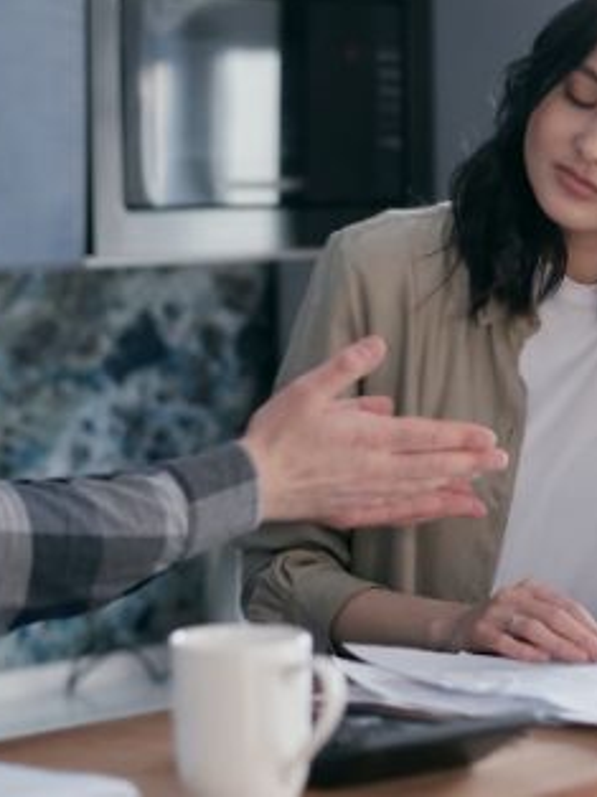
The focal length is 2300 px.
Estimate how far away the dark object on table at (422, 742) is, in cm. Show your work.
Edges: (318, 753), (536, 722)
Real size ≈ 14.3 cm
Size in the image = √((536 - 318)² + (753 - 722)²) = 220 px
Depth = focal length · real size / size in the image = 2300 · 14.3 / 220 = 149.5 cm
